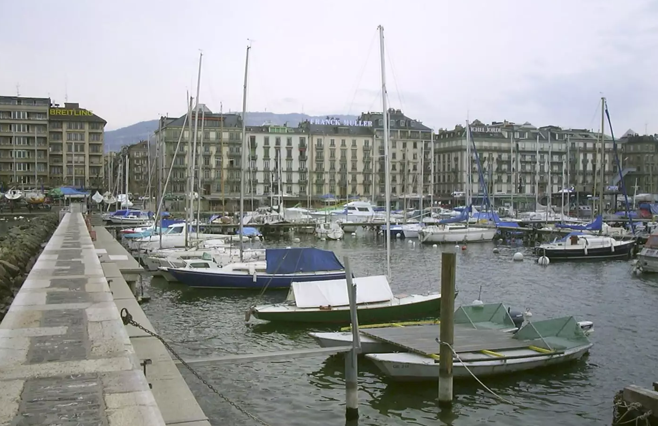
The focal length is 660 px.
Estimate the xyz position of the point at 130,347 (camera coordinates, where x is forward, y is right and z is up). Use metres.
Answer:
(10.94, -3.31, -2.25)

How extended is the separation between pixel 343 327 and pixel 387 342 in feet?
12.8

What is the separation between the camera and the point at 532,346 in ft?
64.3

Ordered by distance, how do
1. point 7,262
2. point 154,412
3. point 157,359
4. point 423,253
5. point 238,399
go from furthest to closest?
point 423,253 > point 7,262 > point 238,399 > point 157,359 > point 154,412

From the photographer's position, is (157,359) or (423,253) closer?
(157,359)

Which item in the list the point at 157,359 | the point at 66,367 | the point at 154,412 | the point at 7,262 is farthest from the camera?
the point at 7,262

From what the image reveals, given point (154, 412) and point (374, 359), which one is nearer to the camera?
point (154, 412)

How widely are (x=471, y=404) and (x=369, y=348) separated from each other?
151 inches

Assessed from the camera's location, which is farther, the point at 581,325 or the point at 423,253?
the point at 423,253

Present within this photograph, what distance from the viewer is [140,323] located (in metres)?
16.4

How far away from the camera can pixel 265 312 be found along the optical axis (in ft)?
84.7

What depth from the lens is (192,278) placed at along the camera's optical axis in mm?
35450

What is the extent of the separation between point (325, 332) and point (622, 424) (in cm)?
967

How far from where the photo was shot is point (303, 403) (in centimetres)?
1686

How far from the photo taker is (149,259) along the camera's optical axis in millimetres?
41370

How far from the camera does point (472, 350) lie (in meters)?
18.7

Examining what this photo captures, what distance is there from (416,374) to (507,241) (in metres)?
58.8

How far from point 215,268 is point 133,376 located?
26538mm

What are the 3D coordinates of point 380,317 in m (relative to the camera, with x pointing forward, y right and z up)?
(26.13, 2.04, -4.14)

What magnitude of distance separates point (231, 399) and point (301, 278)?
17.5 meters

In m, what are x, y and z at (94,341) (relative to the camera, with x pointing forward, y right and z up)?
(11.38, -4.07, -2.23)

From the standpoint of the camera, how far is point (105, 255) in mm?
31304

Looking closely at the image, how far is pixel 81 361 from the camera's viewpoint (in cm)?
1006
